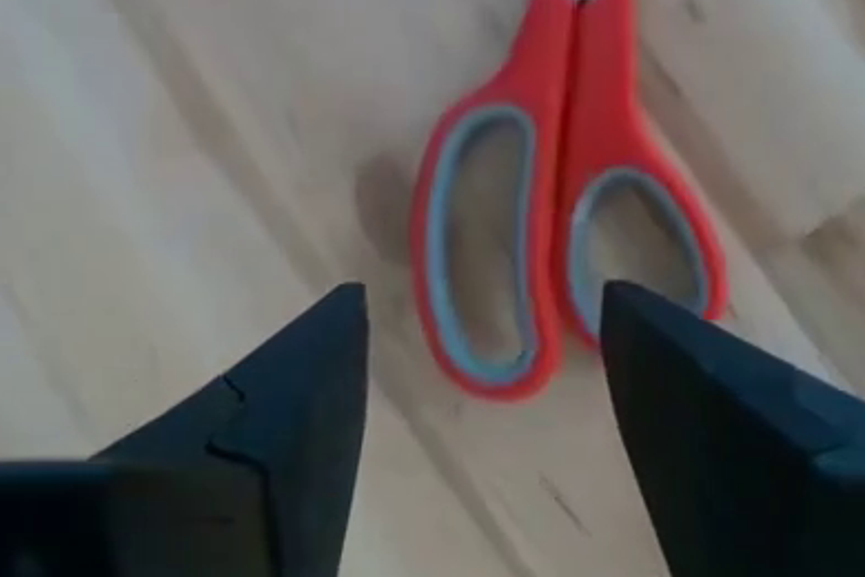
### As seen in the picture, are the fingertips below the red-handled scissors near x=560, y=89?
Yes.

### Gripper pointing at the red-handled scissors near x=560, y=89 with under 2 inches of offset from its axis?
Yes.

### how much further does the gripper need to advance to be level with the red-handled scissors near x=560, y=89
Approx. 63 millimetres.

